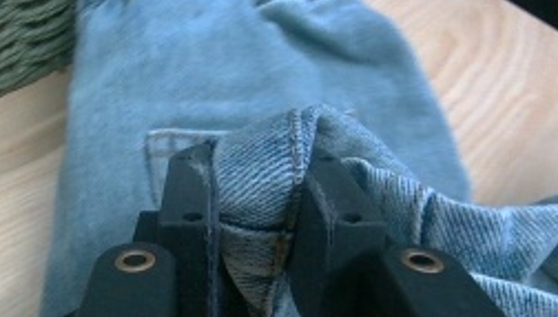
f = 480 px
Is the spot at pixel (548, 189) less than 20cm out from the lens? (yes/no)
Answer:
no
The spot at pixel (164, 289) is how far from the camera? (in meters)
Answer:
0.066m
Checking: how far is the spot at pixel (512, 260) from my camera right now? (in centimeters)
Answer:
12.2cm
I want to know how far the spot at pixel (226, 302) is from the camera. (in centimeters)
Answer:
11.8cm
